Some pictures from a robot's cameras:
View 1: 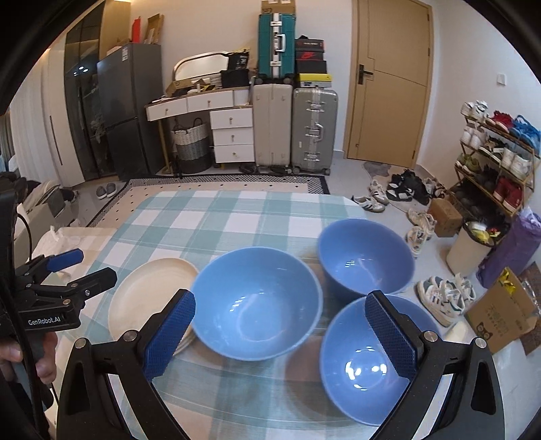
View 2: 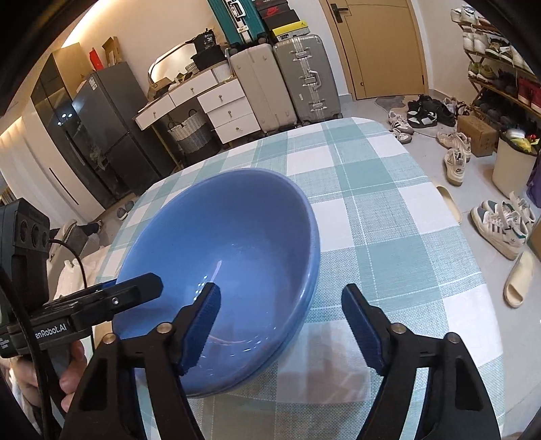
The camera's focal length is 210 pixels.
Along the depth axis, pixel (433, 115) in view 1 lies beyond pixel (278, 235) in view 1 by one hundred thirty centimetres.
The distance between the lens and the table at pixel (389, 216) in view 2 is twenty-four centimetres.
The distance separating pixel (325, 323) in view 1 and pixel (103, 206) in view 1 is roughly two hundred thirty-four centimetres.
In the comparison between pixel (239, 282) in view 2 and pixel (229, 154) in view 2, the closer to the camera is pixel (239, 282) in view 2.
